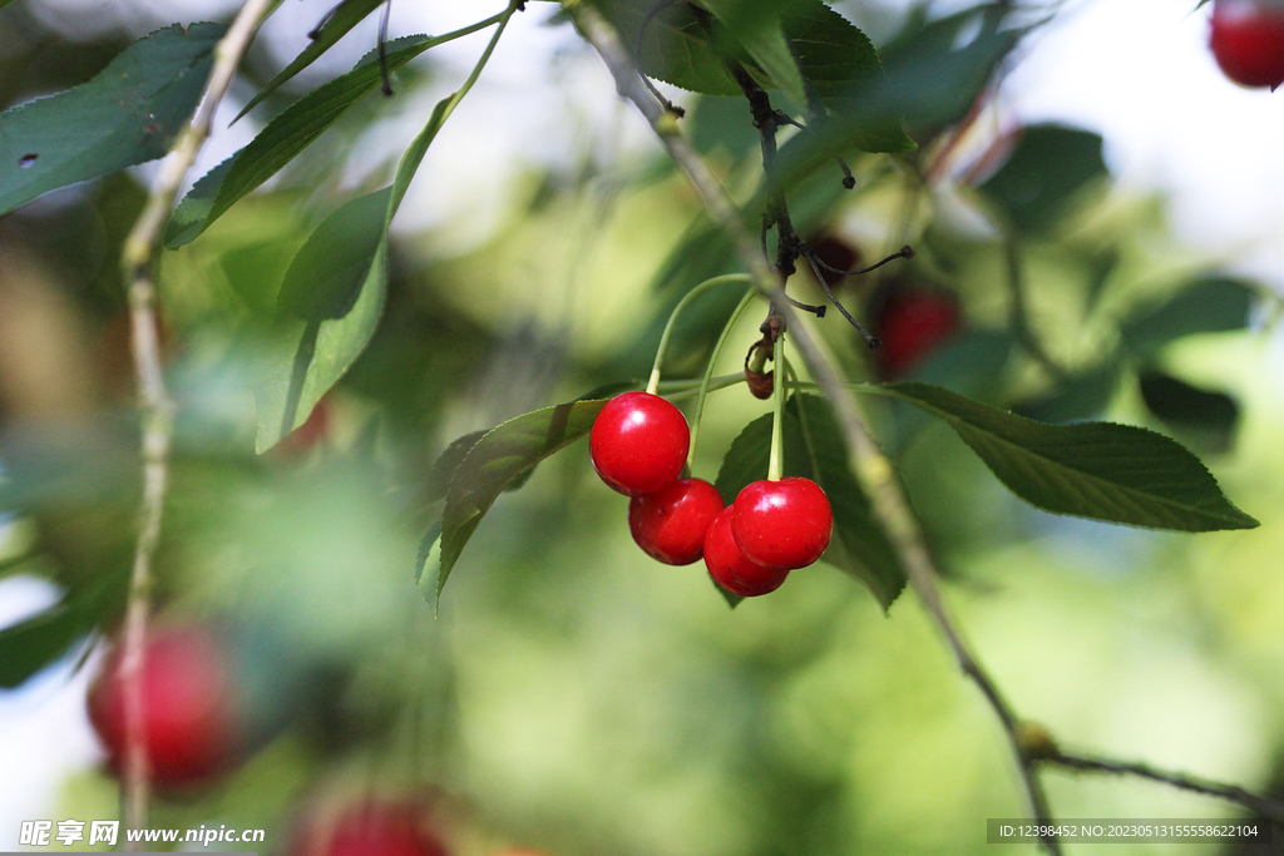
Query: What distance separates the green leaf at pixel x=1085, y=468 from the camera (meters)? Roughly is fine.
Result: I'd estimate 0.19 meters.
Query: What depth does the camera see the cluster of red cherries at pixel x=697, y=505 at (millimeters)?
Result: Approximately 189 millimeters.
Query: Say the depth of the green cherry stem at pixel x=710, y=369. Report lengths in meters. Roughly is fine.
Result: I'd say 0.19 meters.
